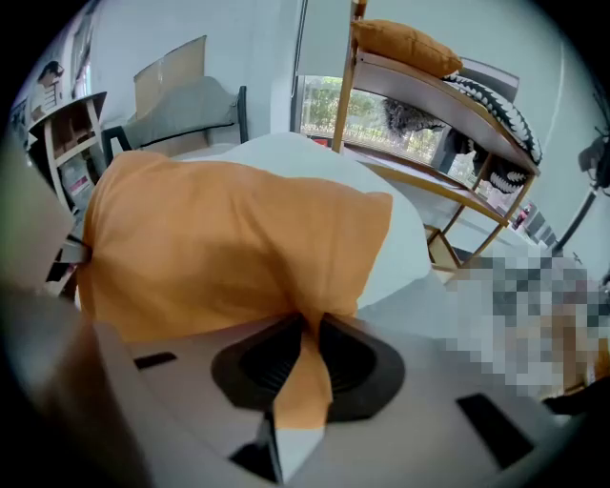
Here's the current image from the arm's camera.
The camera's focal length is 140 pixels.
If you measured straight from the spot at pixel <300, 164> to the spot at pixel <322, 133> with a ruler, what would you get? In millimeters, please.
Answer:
678 mm.
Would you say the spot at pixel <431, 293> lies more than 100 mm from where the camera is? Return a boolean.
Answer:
True
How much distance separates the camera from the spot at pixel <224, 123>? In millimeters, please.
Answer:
432 mm.
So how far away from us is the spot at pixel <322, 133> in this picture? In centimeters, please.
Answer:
70.4 cm.
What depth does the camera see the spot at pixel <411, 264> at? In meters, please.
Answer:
0.220 m.
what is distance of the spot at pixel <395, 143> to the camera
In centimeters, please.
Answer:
66.9 cm.
